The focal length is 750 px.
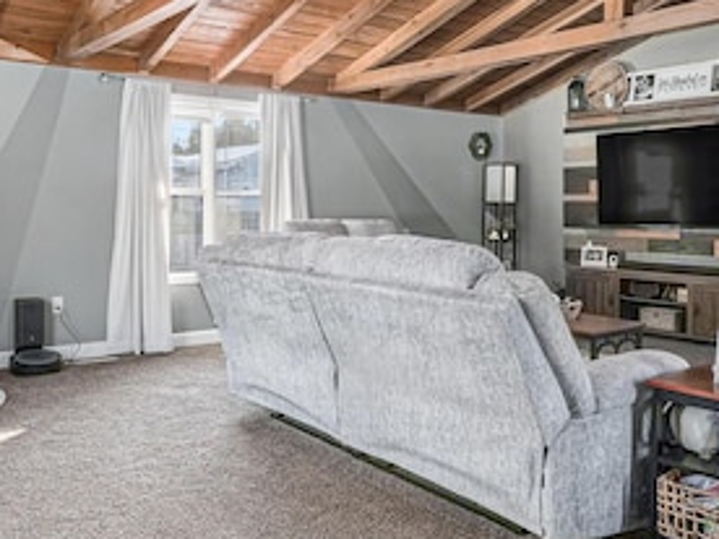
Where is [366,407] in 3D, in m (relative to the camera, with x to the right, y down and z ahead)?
(0.02, 0.58, 3.27)

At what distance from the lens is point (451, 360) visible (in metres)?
2.70

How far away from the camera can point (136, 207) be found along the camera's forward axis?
5865 millimetres

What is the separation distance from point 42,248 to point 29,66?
4.43ft

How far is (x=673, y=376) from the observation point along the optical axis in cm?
266

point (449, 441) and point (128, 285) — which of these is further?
point (128, 285)

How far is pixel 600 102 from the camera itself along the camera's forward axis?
7.27 m

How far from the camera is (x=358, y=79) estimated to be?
677cm

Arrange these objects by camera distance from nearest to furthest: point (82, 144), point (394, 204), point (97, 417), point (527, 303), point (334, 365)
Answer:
point (527, 303) < point (334, 365) < point (97, 417) < point (82, 144) < point (394, 204)

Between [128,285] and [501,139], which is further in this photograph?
[501,139]

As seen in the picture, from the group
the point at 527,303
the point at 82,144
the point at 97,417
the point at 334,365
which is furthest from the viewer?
the point at 82,144

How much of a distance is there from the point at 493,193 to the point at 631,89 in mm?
1754

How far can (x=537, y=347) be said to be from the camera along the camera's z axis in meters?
2.45

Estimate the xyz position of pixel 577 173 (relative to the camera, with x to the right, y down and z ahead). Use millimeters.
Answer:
(2229, -1017, 7817)

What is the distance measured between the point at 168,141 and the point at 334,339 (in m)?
3.38

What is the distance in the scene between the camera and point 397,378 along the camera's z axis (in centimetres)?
303

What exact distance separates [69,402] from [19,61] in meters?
2.55

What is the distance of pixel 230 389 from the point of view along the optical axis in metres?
4.30

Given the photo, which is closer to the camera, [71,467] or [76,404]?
[71,467]

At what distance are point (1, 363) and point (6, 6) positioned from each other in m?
2.51

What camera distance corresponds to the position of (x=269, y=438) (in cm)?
386

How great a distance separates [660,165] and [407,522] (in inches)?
201

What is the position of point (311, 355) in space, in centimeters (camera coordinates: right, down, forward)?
(-23, 39, 353)
